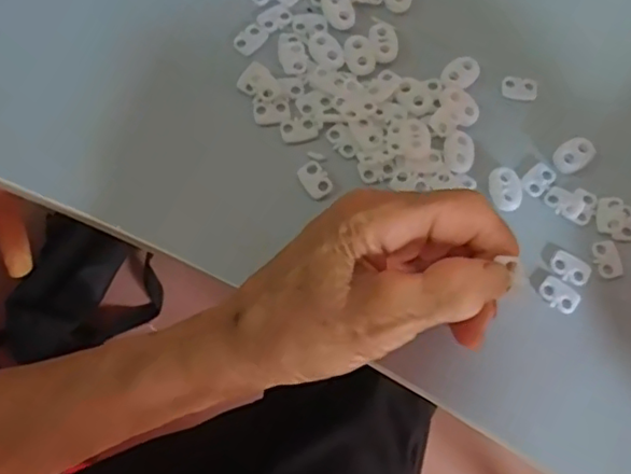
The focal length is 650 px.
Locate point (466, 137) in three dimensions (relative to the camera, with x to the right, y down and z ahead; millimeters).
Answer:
(74, -49, 321)

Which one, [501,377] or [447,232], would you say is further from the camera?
[501,377]

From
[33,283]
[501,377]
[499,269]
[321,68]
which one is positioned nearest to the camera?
[499,269]

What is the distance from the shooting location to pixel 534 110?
33.5 cm

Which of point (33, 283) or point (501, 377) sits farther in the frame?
point (33, 283)

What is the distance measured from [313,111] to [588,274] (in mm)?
153

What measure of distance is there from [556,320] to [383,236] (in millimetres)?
111

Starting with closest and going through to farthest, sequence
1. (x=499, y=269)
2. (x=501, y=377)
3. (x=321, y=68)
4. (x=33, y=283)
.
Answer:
(x=499, y=269), (x=501, y=377), (x=321, y=68), (x=33, y=283)

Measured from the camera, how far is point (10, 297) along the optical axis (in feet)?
3.096

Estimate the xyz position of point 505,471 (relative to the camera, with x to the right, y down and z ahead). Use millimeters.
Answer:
(270, 332, 929)

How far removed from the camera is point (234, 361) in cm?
24.5

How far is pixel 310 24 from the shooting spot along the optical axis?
1.116 ft

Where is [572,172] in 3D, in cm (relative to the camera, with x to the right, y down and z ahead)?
(12.6, -3.2, 32.2)

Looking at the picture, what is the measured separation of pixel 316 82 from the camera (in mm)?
329

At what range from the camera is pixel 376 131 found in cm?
32.1

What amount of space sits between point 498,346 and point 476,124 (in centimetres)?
11.0

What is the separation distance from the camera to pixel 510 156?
32.5 centimetres

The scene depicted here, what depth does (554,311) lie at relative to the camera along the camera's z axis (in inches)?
11.91

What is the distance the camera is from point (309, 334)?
23.3 cm

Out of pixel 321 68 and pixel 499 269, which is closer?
pixel 499 269

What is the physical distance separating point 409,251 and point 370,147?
0.273 ft

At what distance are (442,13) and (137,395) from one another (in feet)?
0.801

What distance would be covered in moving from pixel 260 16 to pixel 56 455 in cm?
22.9
